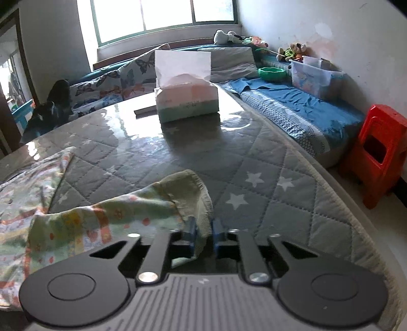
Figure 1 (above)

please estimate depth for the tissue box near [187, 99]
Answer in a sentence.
The distance between the camera and the tissue box near [187, 99] comes out to 32.6 cm.
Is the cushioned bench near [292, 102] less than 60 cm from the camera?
no
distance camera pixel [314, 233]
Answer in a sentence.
The distance from the camera to pixel [314, 233] is 15.1 cm.
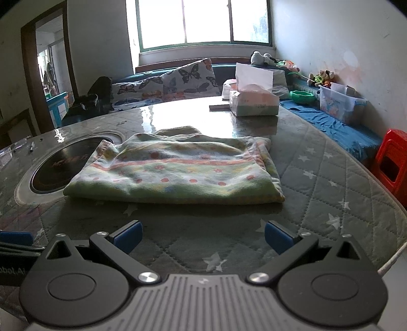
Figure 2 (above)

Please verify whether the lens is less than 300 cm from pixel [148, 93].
yes
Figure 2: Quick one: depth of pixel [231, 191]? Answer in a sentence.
The distance between the camera and pixel [231, 191] comes out to 21.1 cm.
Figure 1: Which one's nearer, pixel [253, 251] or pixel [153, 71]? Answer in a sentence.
Depth-wise, of pixel [253, 251] and pixel [153, 71], the nearer is pixel [253, 251].
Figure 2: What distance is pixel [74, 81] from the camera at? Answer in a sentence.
The distance between the lens and pixel [74, 81] is 170.5 cm.
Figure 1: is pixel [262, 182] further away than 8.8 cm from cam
yes
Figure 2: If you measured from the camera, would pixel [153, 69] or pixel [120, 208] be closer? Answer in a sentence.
Of pixel [153, 69] and pixel [120, 208], the shallower in depth is pixel [120, 208].
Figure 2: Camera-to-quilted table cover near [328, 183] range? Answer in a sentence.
The z-distance from the camera to the quilted table cover near [328, 183] is 23.5 cm.
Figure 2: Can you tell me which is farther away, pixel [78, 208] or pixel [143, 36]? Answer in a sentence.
Of the pair pixel [78, 208] and pixel [143, 36], the one farther out is pixel [143, 36].
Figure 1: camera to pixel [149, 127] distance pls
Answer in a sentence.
Pixel [149, 127] lies at roughly 34.5 cm from the camera.
